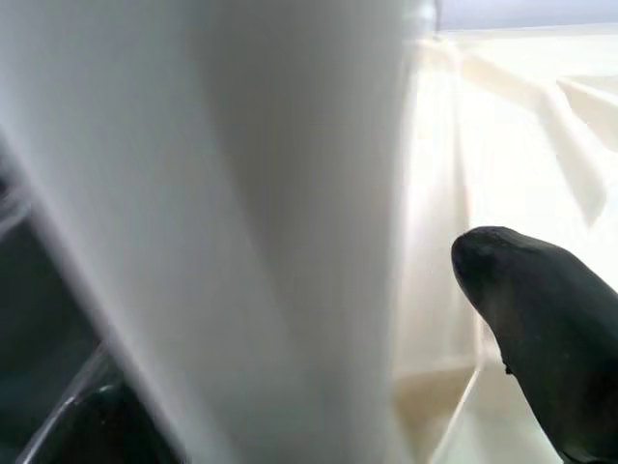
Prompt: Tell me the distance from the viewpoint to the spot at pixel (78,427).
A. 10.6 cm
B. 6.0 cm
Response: B

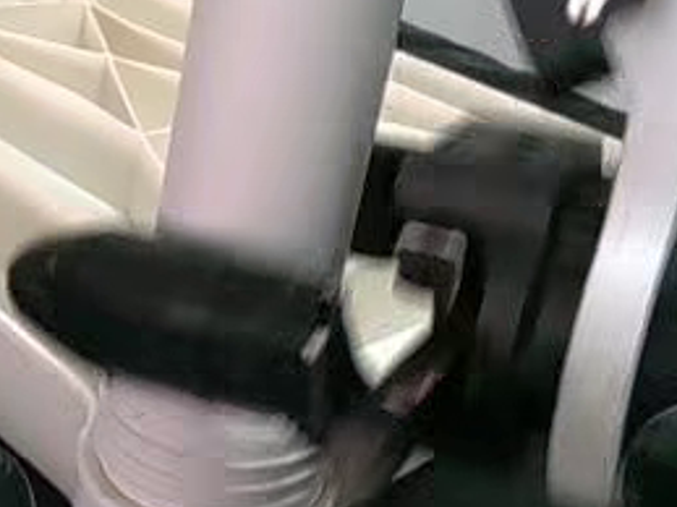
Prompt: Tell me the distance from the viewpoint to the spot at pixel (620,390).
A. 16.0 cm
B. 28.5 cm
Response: A

